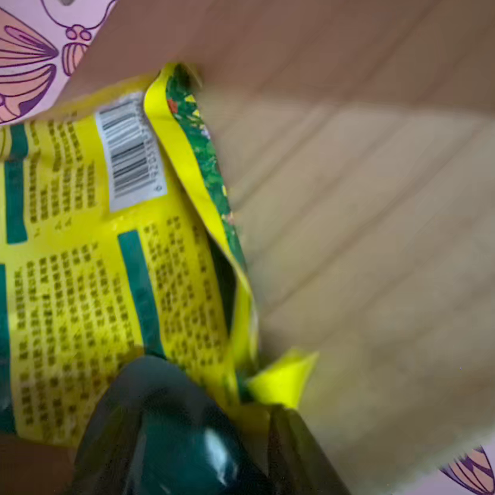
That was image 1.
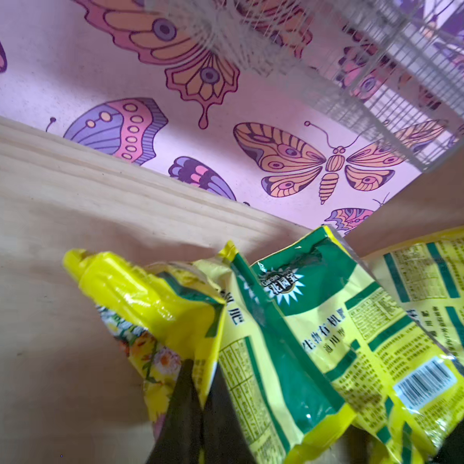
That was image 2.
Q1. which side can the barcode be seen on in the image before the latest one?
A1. left

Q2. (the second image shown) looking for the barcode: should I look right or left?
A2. right

